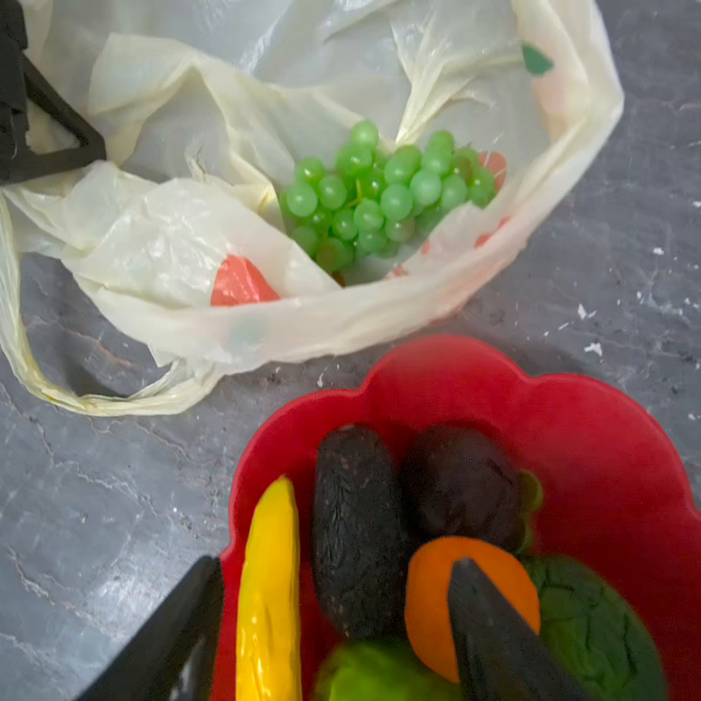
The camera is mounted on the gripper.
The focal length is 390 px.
If a vertical line is drawn on the image halfway between the orange at 432,563 and the yellow banana, is the orange at 432,563 to its right or left? -> Right.
To stop the yellow banana from being pushed sideways into the orange at 432,563, which side of the yellow banana should a stopper go on, right or left, as the camera sees it? -> Right.
Which image direction, right or left, takes a centred tool toward the red flower-shaped plate at 623,519? -> Right.
Does the red flower-shaped plate at 623,519 appear somewhere other than right of the photo's centre? -> No.
